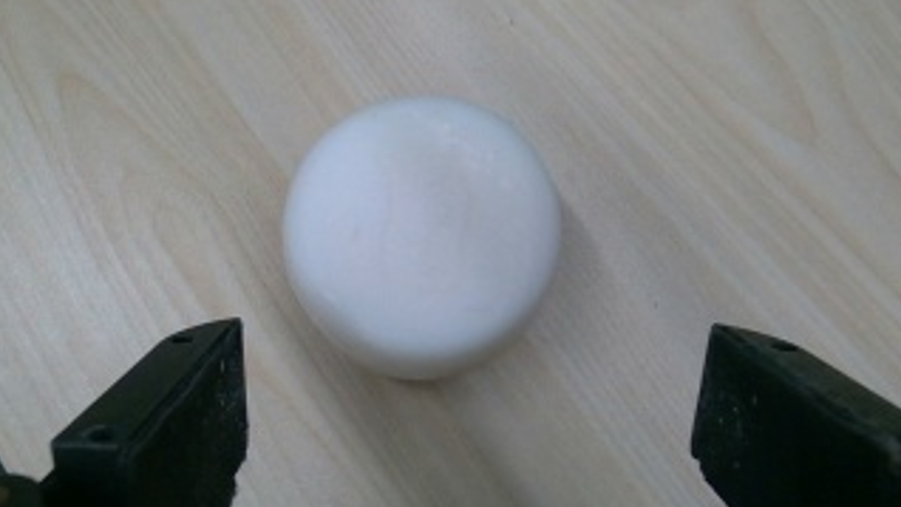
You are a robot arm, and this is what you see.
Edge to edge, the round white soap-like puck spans 6 centimeters.
